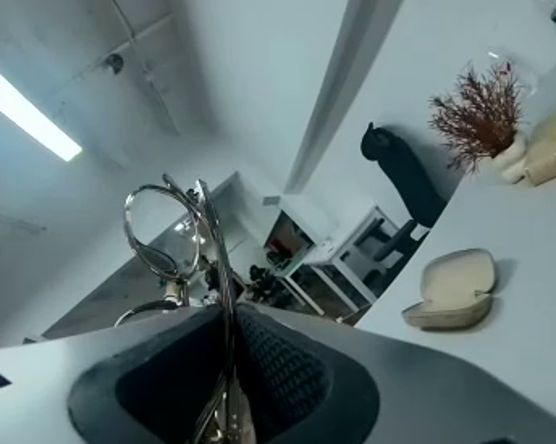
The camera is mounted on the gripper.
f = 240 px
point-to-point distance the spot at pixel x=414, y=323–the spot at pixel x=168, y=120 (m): 3.15
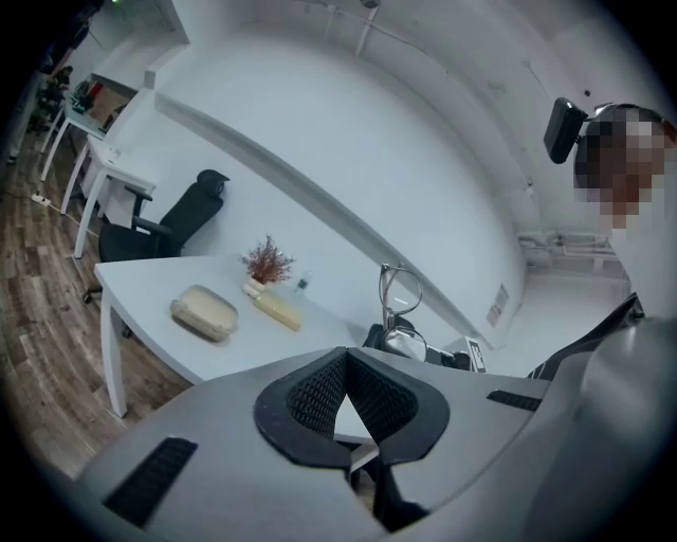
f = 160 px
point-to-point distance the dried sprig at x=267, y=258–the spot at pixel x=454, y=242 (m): 1.57
